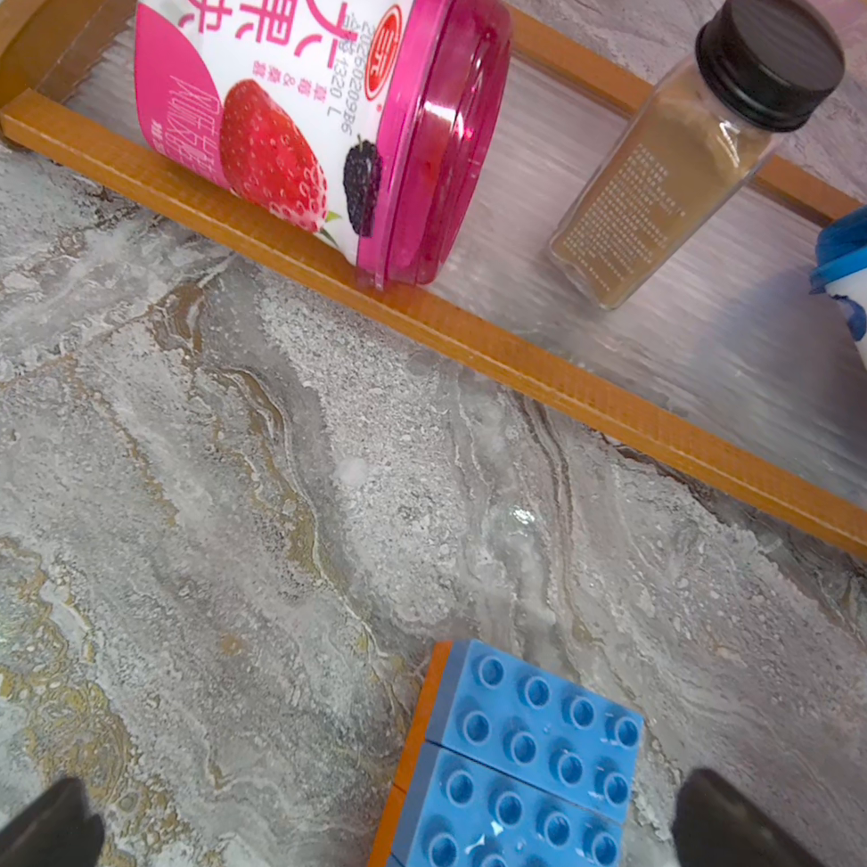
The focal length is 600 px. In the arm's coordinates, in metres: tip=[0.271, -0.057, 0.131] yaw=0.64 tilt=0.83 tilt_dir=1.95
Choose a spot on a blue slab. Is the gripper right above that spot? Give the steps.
Blue slab: at (512, 814)
Going straight down, the gripper lands at: (295, 733)
Offset right in the image ≈ 0.061 m
Offset up in the image ≈ -0.019 m
Image right, in the arm's axes = (cos(yaw), sin(yaw)) = (cos(0.64), sin(0.64)) = (0.802, 0.597)
Image up, in the arm's axes = (-sin(yaw), cos(yaw)) = (-0.597, 0.802)
Move = offset right × image right + offset up × image up = 0.061 × (0.802, 0.597) + (-0.019) × (-0.597, 0.802) = (0.060, 0.021) m
Target = tip + move = (0.271, -0.057) + (0.060, 0.021) = (0.331, -0.036) m
Length of the move = √(0.060² + 0.021²) = 0.064 m
Lined up (within 0.02 m)? 0.064 ≥ 0.02, so no
